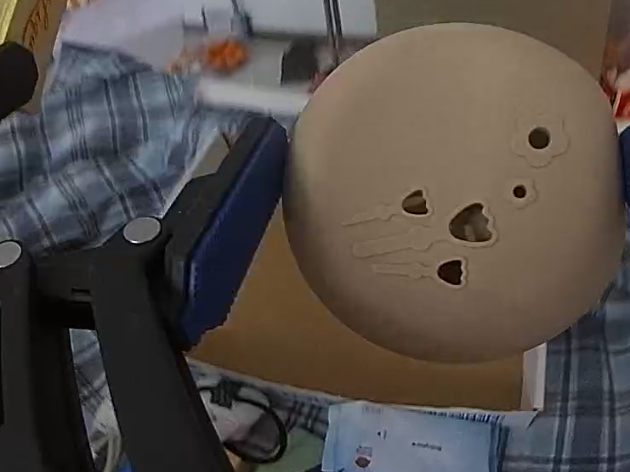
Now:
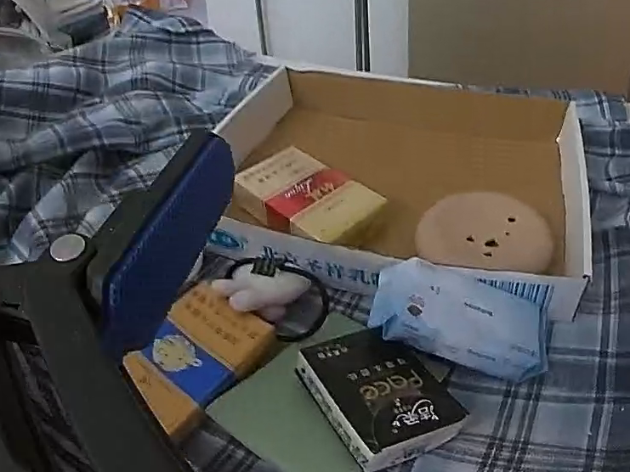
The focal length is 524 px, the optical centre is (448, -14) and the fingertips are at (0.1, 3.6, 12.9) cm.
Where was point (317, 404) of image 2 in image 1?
out of view
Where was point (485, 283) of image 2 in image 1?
[434, 415]
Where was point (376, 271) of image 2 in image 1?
[326, 400]
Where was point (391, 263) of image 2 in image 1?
[337, 402]
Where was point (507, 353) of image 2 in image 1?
out of view
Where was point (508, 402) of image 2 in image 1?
out of view
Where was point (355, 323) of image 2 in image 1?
[315, 444]
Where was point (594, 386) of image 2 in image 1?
out of view
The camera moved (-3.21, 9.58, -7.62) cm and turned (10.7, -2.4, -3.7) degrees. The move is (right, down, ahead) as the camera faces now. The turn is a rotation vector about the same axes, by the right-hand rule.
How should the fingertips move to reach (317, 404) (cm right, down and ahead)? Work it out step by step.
In image 1: out of view, so can't triangulate
Depth by eye: about 16.4 cm
Right of the camera: about -5.6 cm
Down from the camera: about 17.8 cm
From the fingertips = (right, down, depth) - fingertips = (-5.6, 17.8, 16.4) - (0.1, 3.6, 12.9) = (-5.7, 14.2, 3.5) cm
If I closed now, would that point be between the fingertips? no
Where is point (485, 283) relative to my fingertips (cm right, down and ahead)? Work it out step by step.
In image 1: (434, 415)
Lens distortion: too large to triangulate
Depth by eye: about 22.6 cm
Right of the camera: about 1.8 cm
Down from the camera: about 14.5 cm
From the fingertips = (right, down, depth) - fingertips = (1.8, 14.5, 22.6) - (0.1, 3.6, 12.9) = (1.7, 10.9, 9.7) cm
If I closed now, would that point be between the fingertips? no
